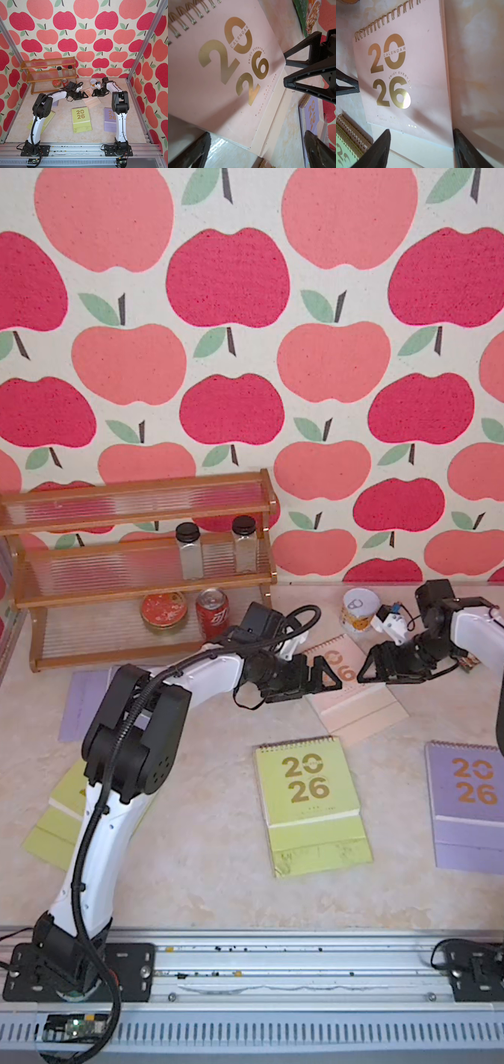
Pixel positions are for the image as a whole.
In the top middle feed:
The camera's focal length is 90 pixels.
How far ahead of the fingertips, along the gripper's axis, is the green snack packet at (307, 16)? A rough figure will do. 24 centimeters
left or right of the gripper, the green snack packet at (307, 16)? right
